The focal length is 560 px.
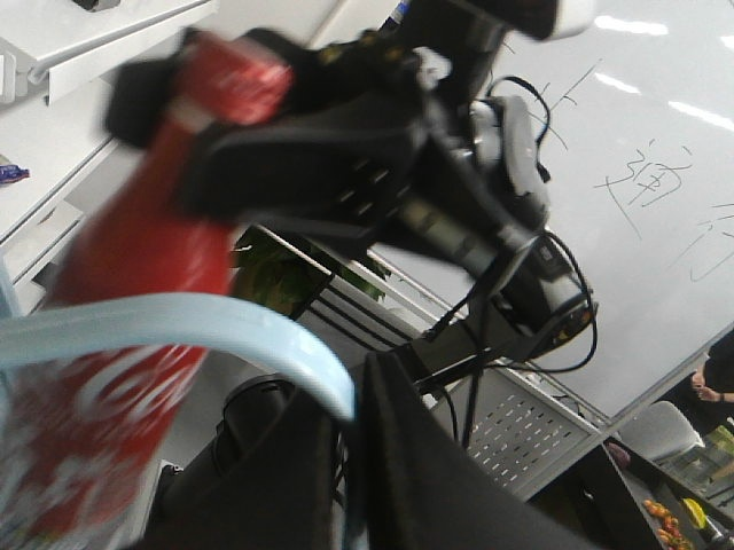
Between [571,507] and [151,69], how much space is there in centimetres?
187.9

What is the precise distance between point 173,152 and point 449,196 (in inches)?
4.08

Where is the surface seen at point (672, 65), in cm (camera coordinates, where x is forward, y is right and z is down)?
(118.9, 66.2, -38.6)

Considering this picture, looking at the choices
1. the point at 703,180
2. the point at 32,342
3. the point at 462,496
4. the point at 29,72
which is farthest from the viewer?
the point at 703,180

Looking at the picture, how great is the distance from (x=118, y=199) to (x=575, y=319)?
1.420 ft

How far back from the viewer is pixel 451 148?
0.217 m

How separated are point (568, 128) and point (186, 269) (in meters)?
1.231

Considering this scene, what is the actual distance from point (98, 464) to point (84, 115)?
114.8 centimetres

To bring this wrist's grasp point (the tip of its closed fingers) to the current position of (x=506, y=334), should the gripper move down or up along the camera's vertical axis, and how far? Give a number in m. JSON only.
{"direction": "down", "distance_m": 0.046}

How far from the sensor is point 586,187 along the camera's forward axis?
131.0 cm

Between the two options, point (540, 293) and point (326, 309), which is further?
point (326, 309)

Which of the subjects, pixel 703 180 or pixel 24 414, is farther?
pixel 703 180

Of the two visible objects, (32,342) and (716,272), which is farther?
(716,272)

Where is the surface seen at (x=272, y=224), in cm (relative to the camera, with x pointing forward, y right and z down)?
(19.5, -2.8, -0.9)

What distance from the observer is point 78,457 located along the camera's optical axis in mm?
148

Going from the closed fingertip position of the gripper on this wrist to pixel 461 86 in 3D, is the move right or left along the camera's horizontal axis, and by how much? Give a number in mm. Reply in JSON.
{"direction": "right", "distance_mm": 53}

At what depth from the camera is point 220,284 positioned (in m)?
0.167

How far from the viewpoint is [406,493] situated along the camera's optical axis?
0.228ft

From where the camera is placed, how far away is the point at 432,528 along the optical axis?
0.061m

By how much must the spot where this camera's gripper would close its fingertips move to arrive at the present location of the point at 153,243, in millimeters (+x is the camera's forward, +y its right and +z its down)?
(31, -54, -32)

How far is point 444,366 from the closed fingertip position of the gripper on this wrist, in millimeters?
462

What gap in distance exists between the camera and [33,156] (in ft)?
3.004

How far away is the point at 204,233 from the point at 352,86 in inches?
4.02

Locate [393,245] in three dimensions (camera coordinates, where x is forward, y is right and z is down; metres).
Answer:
(0.235, 0.017, -0.002)

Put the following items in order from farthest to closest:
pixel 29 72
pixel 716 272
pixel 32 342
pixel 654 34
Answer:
pixel 716 272, pixel 654 34, pixel 29 72, pixel 32 342

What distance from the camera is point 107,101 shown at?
0.175m

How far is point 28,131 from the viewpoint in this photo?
963mm
